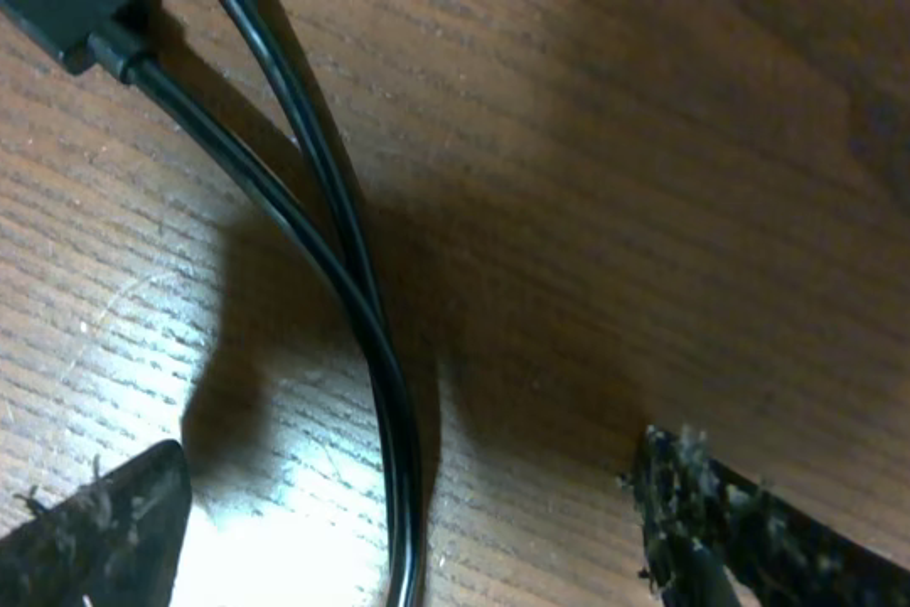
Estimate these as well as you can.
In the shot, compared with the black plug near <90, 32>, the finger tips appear lower.
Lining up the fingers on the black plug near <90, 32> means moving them 4 centimetres left and 7 centimetres up.
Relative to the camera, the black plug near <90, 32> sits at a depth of 8 centimetres.
